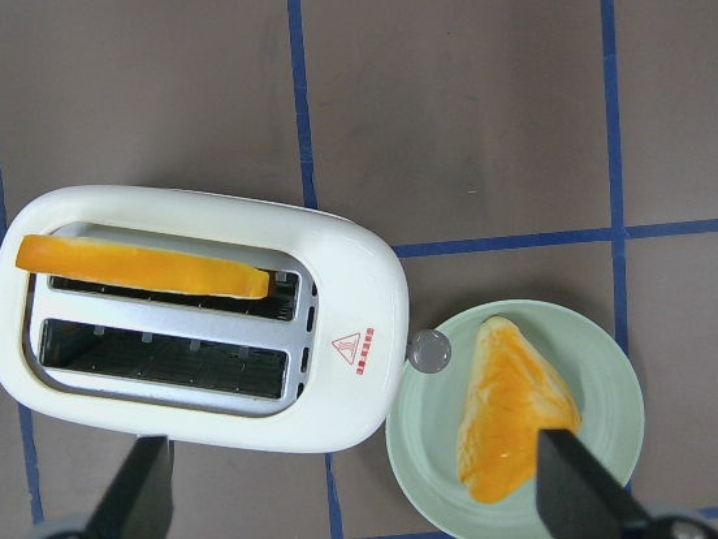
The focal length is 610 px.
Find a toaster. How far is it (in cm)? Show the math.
Position in the image: (292, 370)
Edges: (183, 441), (214, 194)
Size in the image = √((214 - 183)² + (441 - 194)²) = 249 px
True size ≈ 13.1 cm
Depth = focal length × true size / size in the image = 610 × 13.1 / 249 = 32.1 cm
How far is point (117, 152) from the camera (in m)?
0.472
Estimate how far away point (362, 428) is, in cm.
31.9
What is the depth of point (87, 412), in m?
0.316
